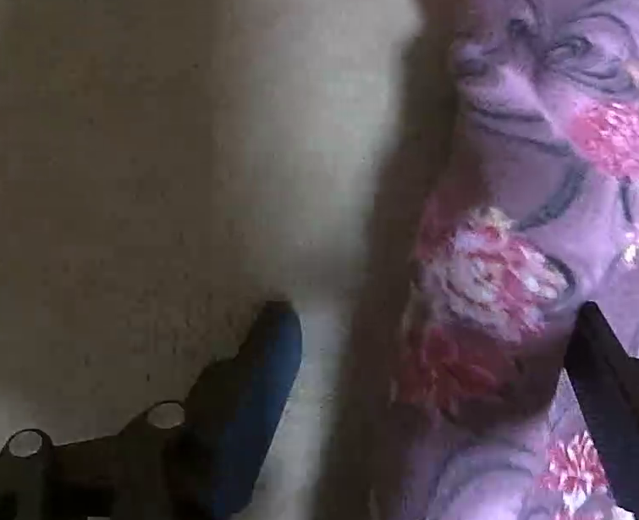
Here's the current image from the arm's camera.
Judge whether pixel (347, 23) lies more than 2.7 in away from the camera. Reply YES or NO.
YES
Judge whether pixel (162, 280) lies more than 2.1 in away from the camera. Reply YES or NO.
YES
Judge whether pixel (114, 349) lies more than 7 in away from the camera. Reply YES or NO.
NO
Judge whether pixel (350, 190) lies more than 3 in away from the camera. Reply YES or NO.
YES
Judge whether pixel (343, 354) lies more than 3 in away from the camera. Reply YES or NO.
YES
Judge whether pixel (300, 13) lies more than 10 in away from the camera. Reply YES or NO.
NO
